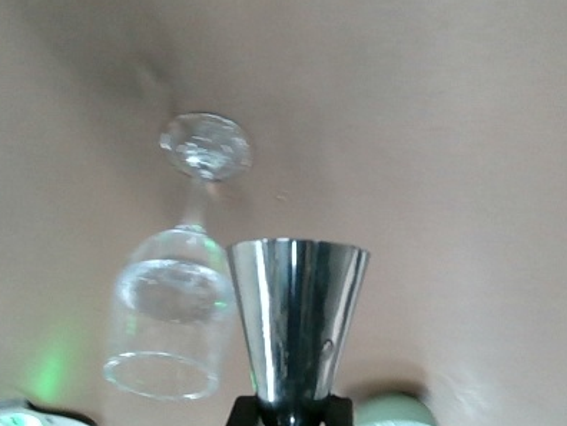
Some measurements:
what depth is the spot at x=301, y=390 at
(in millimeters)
142 millimeters.
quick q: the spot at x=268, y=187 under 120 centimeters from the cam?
Yep.
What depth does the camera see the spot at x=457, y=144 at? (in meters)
0.428 meters.
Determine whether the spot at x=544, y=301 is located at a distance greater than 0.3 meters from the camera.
Yep.
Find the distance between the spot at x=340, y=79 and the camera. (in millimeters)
391 millimeters.
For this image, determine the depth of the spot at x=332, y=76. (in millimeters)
391 millimeters.
